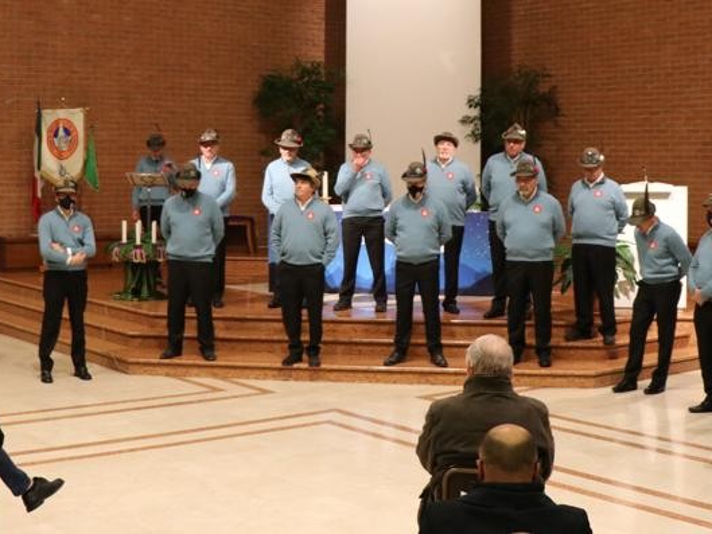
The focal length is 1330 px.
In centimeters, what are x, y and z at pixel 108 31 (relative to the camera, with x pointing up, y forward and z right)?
(306, 1722, -322)

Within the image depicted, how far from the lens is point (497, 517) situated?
3.59m

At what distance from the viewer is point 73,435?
8606mm

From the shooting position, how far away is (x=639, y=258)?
10.2 m

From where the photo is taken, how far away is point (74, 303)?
1074 cm

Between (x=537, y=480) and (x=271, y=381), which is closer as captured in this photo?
(x=537, y=480)

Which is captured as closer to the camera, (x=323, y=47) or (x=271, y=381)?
(x=271, y=381)

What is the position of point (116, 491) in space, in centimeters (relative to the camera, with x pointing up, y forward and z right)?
(-121, 714, -129)

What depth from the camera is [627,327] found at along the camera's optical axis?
11.5 metres

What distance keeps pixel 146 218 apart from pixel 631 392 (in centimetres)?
625

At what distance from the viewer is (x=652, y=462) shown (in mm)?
7985

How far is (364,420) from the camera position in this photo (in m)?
9.18

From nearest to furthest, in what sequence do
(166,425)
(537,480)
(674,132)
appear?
(537,480)
(166,425)
(674,132)

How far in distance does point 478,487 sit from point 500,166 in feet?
27.5

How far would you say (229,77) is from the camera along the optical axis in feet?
59.8

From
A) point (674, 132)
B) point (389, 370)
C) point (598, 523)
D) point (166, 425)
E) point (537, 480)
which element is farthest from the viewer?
point (674, 132)

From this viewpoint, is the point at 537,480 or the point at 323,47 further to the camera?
the point at 323,47

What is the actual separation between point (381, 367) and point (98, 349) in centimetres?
267

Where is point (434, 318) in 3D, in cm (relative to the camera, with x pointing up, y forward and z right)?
(-41, 1075, 62)

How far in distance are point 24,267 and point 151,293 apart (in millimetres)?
4514

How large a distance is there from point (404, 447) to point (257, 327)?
12.2 feet

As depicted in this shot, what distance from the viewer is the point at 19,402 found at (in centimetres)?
978

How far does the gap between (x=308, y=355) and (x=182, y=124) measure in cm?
761
